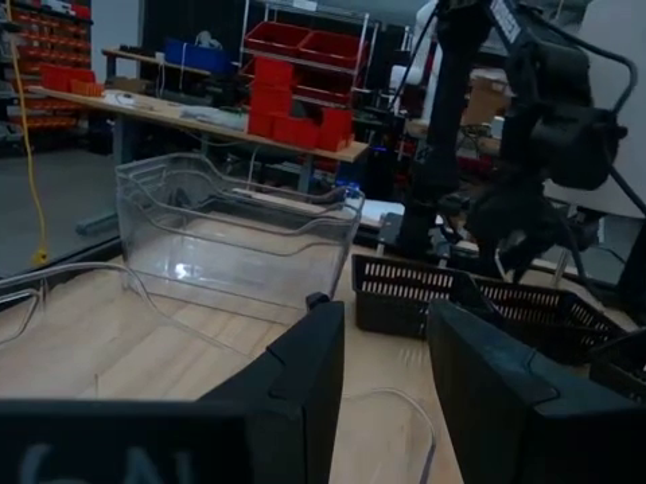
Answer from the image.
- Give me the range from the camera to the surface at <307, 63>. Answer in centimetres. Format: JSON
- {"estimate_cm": 216.8}
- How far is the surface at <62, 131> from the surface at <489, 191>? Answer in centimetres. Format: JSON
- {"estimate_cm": 417.8}
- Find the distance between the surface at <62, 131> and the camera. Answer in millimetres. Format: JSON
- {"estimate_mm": 3798}
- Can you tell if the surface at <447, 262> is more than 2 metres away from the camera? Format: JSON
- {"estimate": false}
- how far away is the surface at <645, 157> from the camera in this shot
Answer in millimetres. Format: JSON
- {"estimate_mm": 506}
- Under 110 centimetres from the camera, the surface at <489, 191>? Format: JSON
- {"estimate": true}
